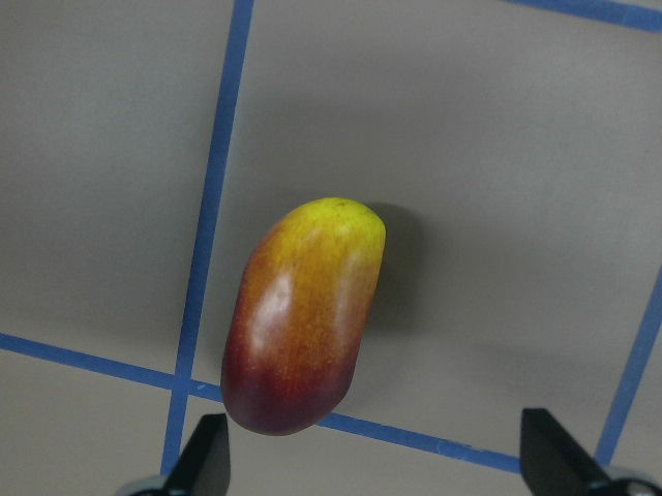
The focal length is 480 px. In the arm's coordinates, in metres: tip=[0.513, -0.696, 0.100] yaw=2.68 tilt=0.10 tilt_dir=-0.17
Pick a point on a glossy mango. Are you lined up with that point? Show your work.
Glossy mango: pixel (303, 315)
Spot straight below the gripper: (376, 330)
Gap right in the picture ≈ -0.029 m
Gap up in the picture ≈ 0.025 m
Picture right, in the arm's axes = (cos(yaw), sin(yaw)) = (cos(2.68), sin(2.68)) = (-0.895, 0.445)
Picture up, in the arm's axes = (-sin(yaw), cos(yaw)) = (-0.445, -0.895)
Move = gap right * picture right + gap up * picture up = -0.029 * (-0.895, 0.445) + 0.025 * (-0.445, -0.895) = (0.015, -0.035) m
Target = tip + move = (0.513, -0.696) + (0.015, -0.035) = (0.528, -0.731) m
Length of the move = sqrt(0.015^2 + (-0.035)^2) = 0.038 m
Lined up (within 0.02 m)? 0.038 >= 0.02, so no
